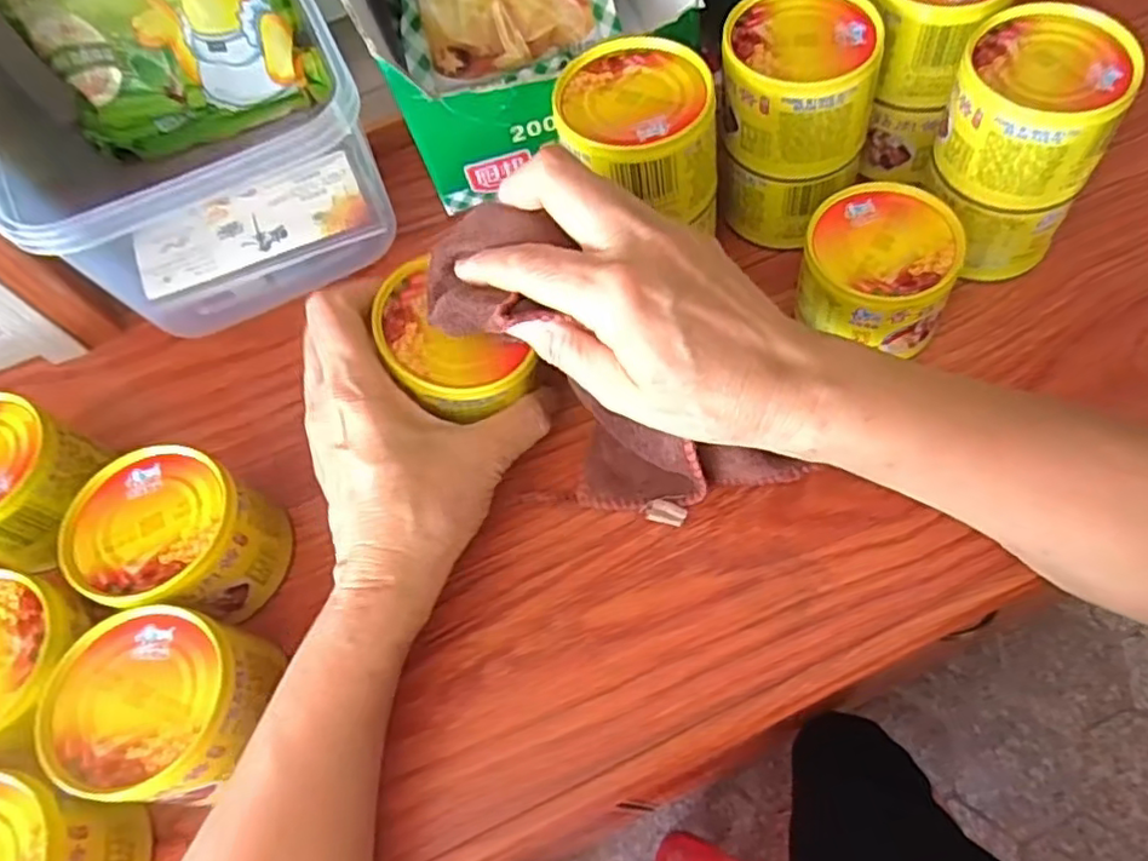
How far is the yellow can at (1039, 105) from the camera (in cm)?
32.0
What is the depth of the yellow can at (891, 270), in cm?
34.6
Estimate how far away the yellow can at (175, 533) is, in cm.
31.4
